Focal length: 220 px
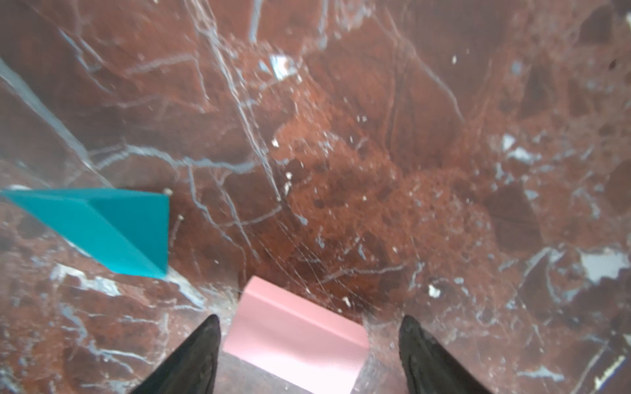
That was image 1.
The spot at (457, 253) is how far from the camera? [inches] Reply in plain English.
Approximately 4.2 in.

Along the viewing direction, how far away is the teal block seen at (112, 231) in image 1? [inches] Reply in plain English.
3.3 in.

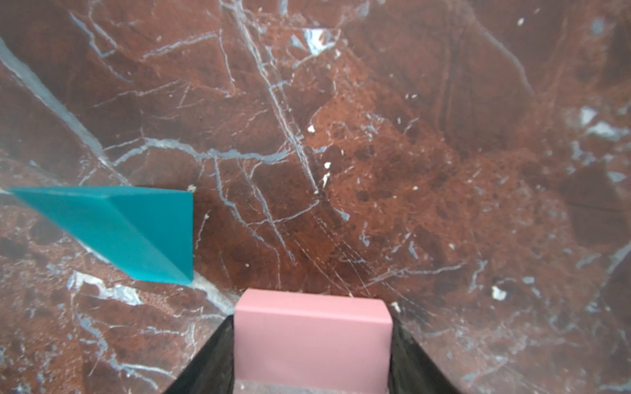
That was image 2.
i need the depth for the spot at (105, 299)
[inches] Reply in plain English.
Close to 4.2 in.

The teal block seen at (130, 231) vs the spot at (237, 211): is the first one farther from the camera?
No

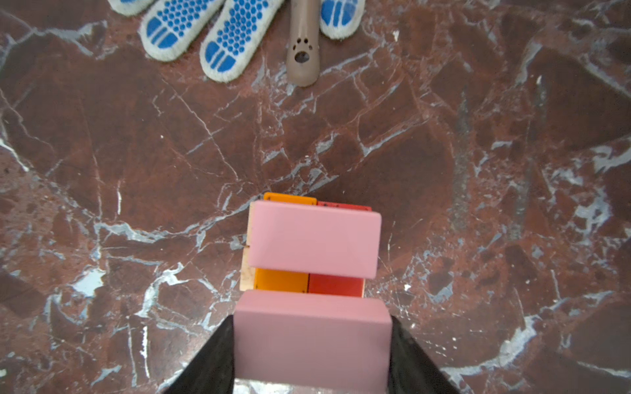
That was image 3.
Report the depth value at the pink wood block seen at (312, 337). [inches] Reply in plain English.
About 3.3 in from the camera.

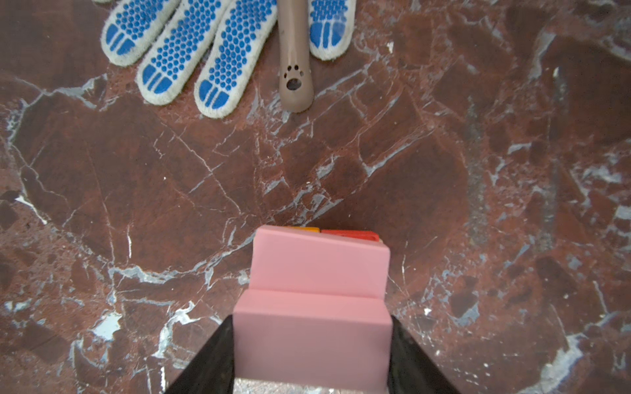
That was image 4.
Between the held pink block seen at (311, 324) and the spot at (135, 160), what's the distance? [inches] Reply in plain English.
5.9 in

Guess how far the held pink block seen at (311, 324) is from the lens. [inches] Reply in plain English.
That's 3.4 in.

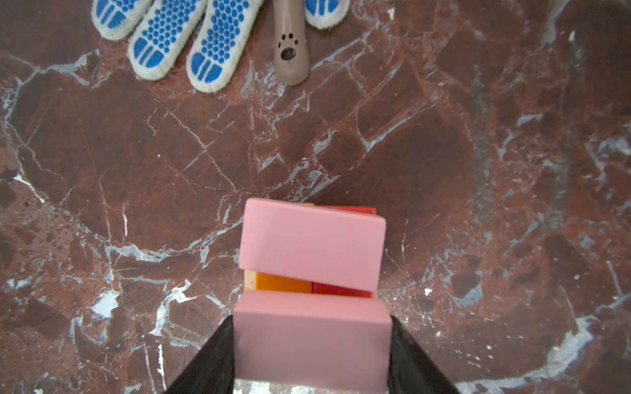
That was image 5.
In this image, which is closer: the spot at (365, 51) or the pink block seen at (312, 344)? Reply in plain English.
The pink block seen at (312, 344) is nearer.

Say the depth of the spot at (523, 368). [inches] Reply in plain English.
I'd estimate 5.2 in.

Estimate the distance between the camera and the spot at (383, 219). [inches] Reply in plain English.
Roughly 3.6 in.

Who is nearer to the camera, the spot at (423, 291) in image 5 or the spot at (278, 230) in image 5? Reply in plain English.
The spot at (278, 230) in image 5 is in front.

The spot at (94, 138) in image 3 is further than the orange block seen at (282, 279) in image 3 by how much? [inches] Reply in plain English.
1.0 in.

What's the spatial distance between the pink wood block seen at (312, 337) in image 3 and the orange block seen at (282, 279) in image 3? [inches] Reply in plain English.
Looks like 1.5 in.

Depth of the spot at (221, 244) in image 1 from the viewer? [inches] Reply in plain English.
4.4 in.

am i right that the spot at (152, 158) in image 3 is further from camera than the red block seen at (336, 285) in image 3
Yes

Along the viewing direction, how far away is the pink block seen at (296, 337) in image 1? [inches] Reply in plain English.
Somewhere near 3.8 in.

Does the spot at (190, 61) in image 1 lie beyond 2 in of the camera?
Yes

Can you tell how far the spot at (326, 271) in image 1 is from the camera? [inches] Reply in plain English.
Approximately 4.3 in.

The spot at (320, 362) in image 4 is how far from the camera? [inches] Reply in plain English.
About 3.4 in.

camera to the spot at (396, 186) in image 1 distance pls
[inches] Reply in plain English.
That's 4.1 in.

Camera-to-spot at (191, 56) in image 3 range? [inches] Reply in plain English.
It's 5.7 in away.

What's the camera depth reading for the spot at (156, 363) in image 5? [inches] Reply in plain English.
Estimated at 5.8 in.

